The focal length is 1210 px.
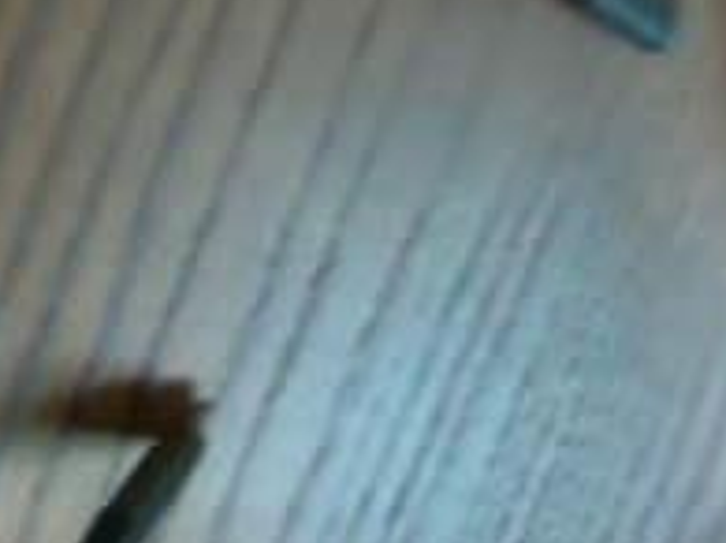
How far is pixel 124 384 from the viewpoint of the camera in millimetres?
181

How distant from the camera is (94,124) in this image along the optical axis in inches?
6.57

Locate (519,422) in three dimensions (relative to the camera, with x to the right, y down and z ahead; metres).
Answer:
(0.025, 0.024, 0.210)

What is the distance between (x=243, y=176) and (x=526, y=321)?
55mm

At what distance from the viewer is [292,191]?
18.2 cm

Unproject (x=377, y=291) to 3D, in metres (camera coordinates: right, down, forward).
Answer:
(0.002, 0.003, 0.193)

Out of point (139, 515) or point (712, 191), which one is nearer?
point (139, 515)

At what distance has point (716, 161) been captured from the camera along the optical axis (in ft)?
0.688

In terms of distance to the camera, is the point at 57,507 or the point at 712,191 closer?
the point at 57,507

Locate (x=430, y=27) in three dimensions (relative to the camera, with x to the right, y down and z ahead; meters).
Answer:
(0.010, -0.037, 0.183)

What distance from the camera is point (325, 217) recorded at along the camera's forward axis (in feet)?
0.607

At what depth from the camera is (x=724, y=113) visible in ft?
0.681

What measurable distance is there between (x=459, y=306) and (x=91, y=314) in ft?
0.195

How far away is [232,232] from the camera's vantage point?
18.0cm

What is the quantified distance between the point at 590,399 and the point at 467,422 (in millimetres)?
23

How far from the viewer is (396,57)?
7.16 inches

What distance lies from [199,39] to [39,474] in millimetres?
69

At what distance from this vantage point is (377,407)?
0.199m

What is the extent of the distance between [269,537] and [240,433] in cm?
1.9

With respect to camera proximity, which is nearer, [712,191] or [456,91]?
[456,91]

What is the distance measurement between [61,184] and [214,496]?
0.057m
